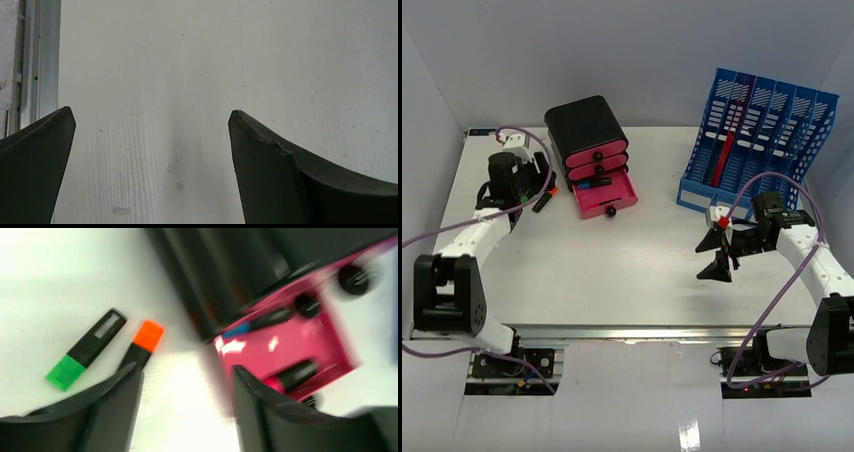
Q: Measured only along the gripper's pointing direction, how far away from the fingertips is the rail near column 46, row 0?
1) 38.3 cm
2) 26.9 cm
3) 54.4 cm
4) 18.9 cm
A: 4)
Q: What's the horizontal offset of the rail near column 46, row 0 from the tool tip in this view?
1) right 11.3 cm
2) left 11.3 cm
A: 2)
